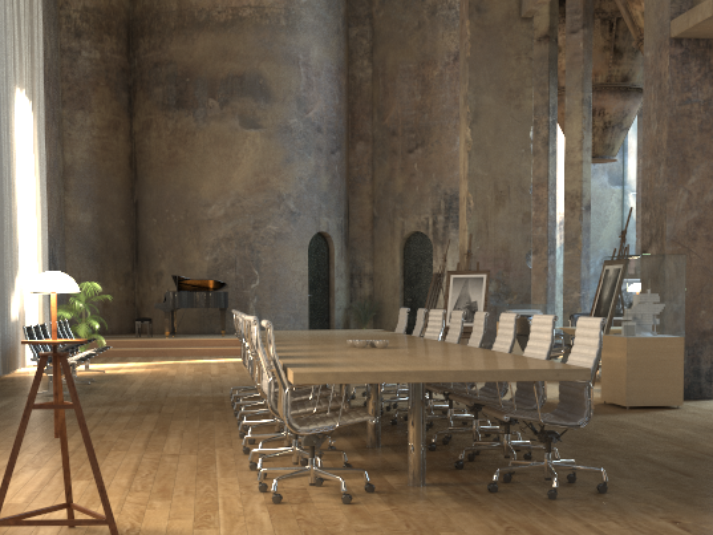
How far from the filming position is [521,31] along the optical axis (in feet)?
65.1

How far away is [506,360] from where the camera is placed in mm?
7088

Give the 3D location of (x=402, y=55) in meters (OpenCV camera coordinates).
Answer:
(1.03, -4.75, 27.10)

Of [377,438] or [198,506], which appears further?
[377,438]

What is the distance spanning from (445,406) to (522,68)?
10.6 meters

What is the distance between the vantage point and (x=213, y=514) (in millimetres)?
6094

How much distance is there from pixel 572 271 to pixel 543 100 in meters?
3.51

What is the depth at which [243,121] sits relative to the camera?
84.2 feet

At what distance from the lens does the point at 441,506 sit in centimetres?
634

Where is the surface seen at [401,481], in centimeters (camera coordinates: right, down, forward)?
(28, 134, 722)

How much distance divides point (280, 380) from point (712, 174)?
7853 mm

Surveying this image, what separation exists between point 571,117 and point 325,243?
899cm

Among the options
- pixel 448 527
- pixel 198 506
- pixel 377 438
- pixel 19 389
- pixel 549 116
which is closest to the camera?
pixel 448 527

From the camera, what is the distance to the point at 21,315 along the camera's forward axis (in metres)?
17.9

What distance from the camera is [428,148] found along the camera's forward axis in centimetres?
2667

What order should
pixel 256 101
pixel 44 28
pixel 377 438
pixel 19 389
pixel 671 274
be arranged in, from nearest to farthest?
pixel 377 438 → pixel 19 389 → pixel 44 28 → pixel 256 101 → pixel 671 274

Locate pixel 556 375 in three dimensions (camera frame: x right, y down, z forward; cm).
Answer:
(107, 58, 627)

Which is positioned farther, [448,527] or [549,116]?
[549,116]

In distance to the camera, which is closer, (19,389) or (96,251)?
(19,389)

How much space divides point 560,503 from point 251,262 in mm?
19545

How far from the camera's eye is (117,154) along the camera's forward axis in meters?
26.5

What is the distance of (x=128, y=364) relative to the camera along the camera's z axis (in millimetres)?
20210

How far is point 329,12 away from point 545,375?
70.9 ft
